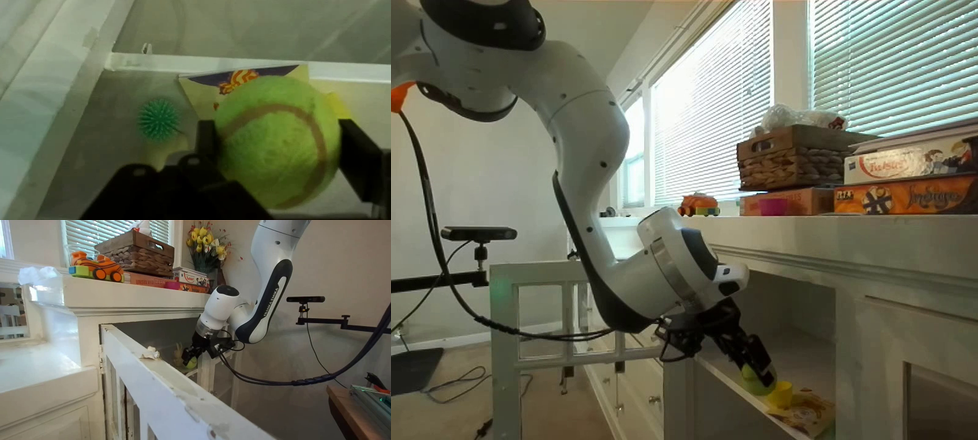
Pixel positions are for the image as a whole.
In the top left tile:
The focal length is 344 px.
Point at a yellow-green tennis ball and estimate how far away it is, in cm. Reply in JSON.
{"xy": [278, 142], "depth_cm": 14.2}
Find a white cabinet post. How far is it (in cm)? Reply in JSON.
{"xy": [67, 58], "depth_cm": 25.7}
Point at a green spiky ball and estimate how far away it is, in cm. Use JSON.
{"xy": [159, 119], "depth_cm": 30.1}
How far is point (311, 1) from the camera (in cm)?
52.2
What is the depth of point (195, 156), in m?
0.124
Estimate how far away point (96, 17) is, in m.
0.286
